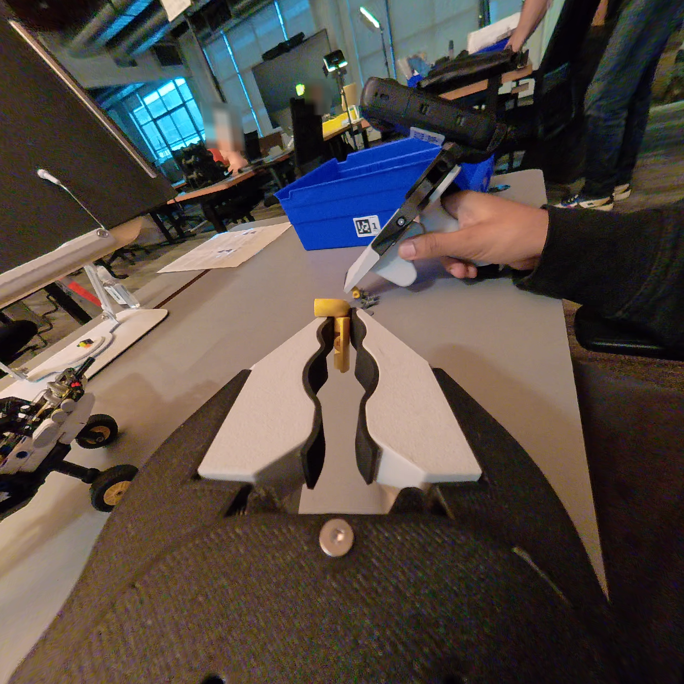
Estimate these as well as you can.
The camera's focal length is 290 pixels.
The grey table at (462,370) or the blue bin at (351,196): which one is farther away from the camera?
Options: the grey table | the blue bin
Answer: the blue bin
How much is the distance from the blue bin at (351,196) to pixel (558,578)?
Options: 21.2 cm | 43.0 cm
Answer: 43.0 cm
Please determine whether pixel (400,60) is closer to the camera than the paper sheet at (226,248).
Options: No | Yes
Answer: No
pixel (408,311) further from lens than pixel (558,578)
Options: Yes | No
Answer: Yes
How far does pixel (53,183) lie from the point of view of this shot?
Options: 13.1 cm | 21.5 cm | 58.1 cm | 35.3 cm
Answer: 35.3 cm
